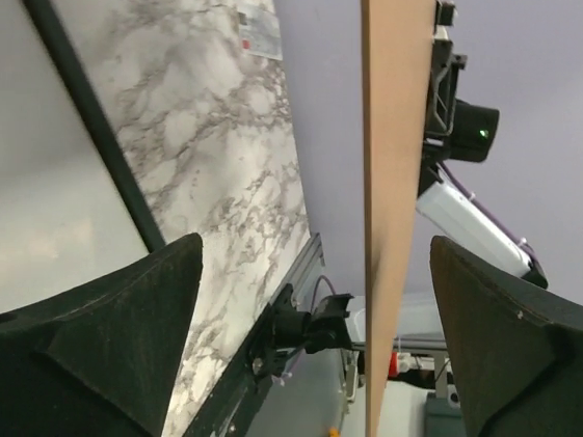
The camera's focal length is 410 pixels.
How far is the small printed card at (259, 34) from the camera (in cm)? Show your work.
Real size ≈ 8.3 cm
Endpoints: (258, 9), (261, 55)
Size in pixels = √((261 − 258)² + (55 − 9)²) = 46 px
Depth = focal length × real size / size in pixels = 410 × 8.3 / 46 = 74.0 cm
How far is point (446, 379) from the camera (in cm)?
89.1
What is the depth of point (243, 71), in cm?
65.8
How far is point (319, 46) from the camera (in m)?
0.823
